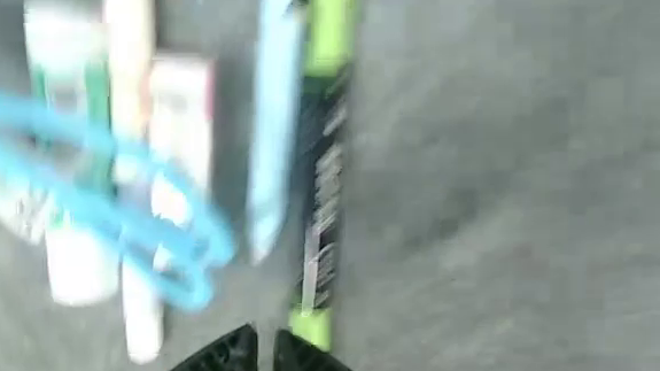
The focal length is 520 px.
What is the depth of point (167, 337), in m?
0.178
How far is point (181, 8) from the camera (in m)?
0.147
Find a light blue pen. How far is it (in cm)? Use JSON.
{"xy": [281, 23], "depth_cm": 14.2}
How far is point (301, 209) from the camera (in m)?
0.163
